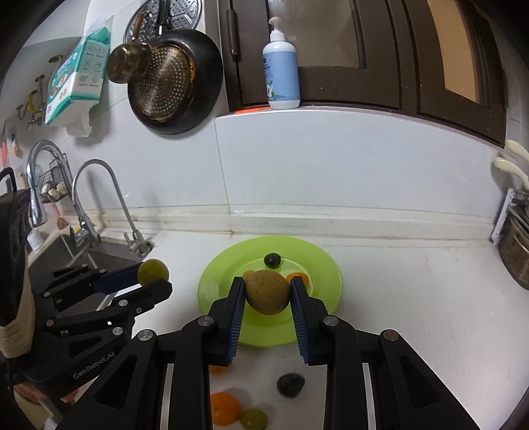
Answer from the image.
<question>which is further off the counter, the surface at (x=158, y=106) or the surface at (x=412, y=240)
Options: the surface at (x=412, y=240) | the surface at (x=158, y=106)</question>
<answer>the surface at (x=158, y=106)</answer>
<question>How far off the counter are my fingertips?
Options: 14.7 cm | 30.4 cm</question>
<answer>14.7 cm</answer>
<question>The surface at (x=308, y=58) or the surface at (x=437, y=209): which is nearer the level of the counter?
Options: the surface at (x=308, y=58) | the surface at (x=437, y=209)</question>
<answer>the surface at (x=437, y=209)</answer>
